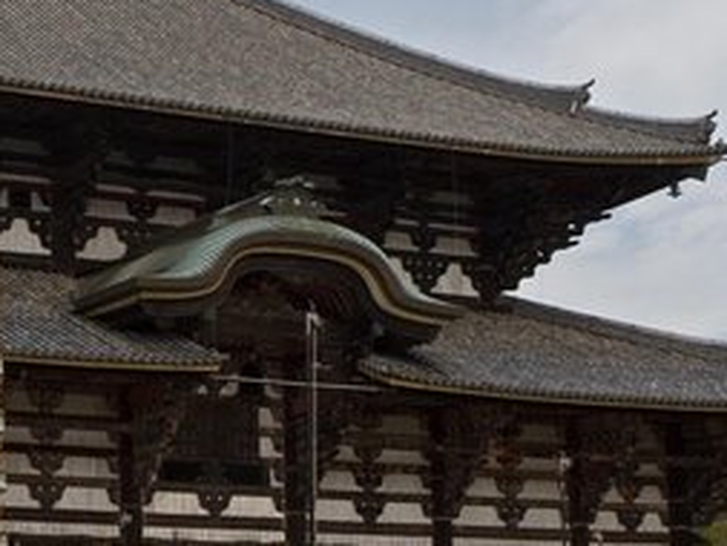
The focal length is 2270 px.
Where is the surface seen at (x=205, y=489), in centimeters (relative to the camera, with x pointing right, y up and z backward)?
(-338, -465, -4875)

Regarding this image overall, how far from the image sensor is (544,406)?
51.5 metres

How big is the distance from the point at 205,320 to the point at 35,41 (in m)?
9.06

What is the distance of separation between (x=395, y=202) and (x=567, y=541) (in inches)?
351

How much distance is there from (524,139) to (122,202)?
1022 cm

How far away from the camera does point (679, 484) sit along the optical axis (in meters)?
55.2

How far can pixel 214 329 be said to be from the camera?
47.6 meters

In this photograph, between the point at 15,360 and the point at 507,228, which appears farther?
the point at 507,228

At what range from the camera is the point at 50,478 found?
46.6m

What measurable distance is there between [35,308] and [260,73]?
35.3 feet

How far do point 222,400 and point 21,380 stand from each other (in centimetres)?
528

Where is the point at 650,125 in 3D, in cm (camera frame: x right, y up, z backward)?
(729, 379, -5890)

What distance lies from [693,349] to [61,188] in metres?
17.2

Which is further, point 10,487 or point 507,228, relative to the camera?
point 507,228

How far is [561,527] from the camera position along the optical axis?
2113 inches

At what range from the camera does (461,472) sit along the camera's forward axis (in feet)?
169

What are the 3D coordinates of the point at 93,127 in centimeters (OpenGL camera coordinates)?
(-586, 316, -4914)

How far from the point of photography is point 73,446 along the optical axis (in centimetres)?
4715

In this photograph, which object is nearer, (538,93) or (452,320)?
(452,320)

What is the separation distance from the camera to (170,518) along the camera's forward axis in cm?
4816

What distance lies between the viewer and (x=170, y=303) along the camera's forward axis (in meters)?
45.8
